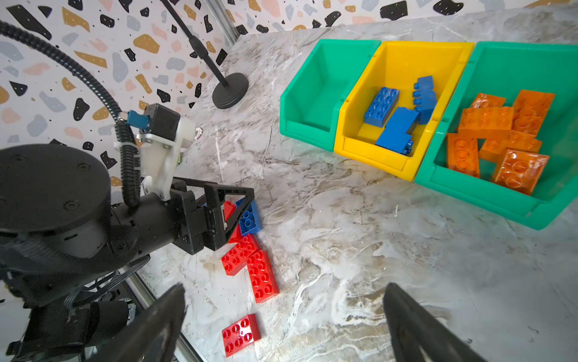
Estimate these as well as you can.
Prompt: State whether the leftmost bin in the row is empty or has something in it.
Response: The leftmost bin is empty.

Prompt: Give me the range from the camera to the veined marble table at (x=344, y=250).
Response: 0.294 meters or so.

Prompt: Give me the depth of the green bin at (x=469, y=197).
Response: It's about 0.234 meters away.

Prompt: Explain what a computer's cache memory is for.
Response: Cache memory keeps frequently used data close to the processor so it can be reached quickly.

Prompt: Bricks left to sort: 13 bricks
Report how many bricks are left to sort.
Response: 13 bricks

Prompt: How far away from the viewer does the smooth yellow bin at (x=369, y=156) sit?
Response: The camera is 0.297 meters from the smooth yellow bin at (x=369, y=156).

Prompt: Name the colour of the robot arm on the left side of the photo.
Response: Mostly black

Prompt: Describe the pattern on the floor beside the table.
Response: It has a terrazzo-like pattern of scattered, irregular coloured chips on a pale background.

